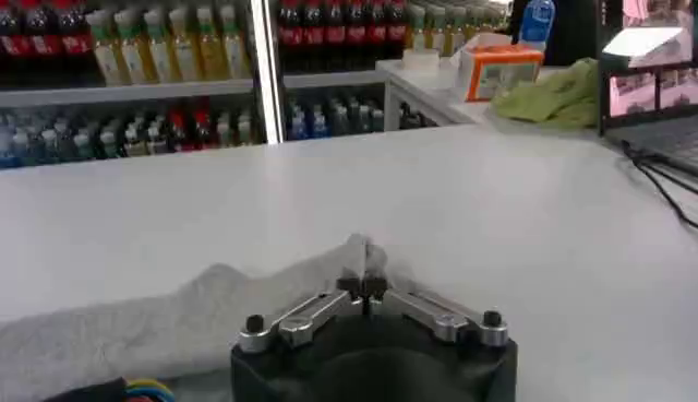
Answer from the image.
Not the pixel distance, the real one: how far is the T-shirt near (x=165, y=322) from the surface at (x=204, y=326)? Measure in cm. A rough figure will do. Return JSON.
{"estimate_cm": 3}
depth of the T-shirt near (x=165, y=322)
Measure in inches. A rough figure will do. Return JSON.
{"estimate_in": 10}
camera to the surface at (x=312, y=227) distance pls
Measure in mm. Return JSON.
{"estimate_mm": 345}
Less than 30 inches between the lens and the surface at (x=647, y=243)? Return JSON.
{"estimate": true}
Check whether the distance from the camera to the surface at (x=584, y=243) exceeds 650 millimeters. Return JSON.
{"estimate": false}
